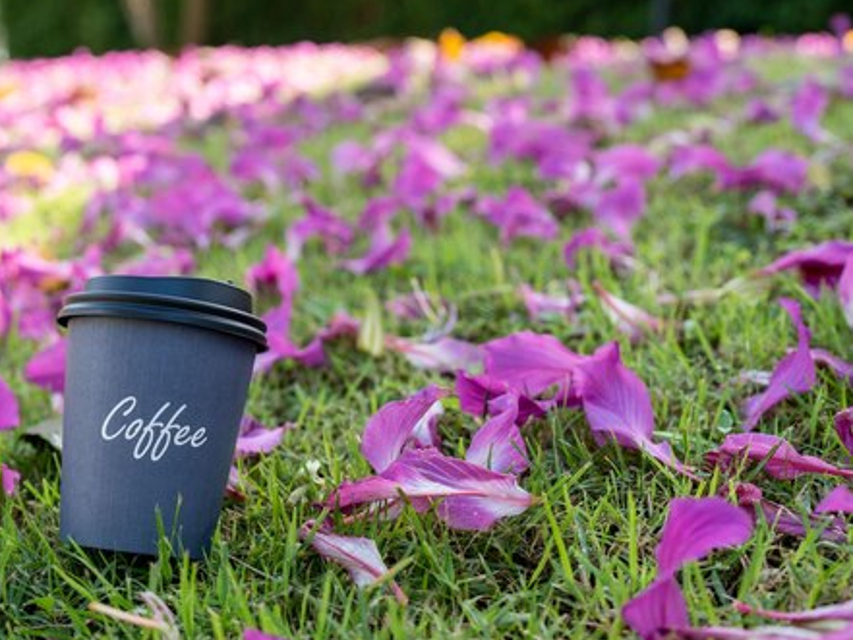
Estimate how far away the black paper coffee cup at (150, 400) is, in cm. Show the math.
Opposite edges: (155, 275), (155, 554)
Real size ≈ 10.0 cm
Size in the image = 554 − 275 = 279 px
Focal length ≈ 1570 px
Distance from the camera = focal length × real size / size in the image = 1570 × 10.0 / 279 = 56.3 cm
